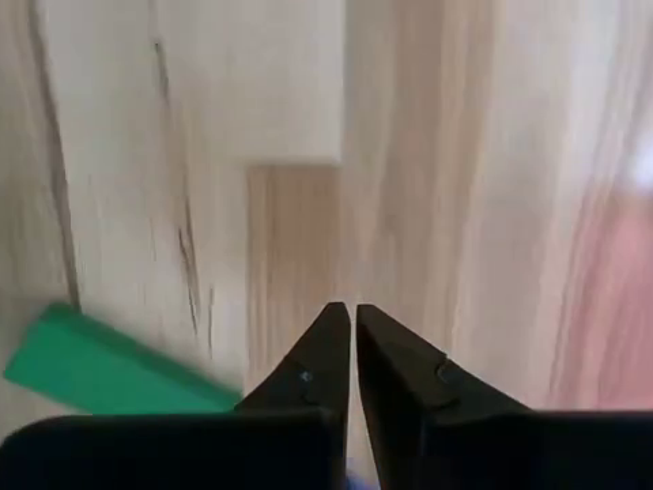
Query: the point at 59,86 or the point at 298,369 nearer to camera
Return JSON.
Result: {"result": "point at 298,369"}
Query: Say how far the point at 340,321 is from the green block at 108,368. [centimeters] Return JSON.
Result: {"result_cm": 10.0}
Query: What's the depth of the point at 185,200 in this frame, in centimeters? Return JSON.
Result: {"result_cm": 14.7}
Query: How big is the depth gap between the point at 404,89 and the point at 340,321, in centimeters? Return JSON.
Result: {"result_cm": 6.1}
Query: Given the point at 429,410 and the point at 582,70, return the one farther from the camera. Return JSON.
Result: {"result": "point at 582,70"}
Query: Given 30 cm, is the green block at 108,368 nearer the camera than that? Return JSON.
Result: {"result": true}
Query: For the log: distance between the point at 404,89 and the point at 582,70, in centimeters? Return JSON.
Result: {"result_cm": 7.2}
